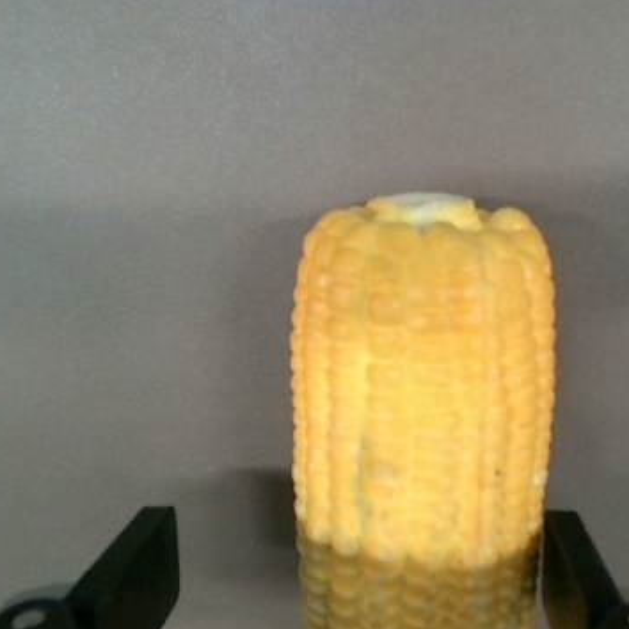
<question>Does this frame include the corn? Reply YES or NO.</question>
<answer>YES</answer>
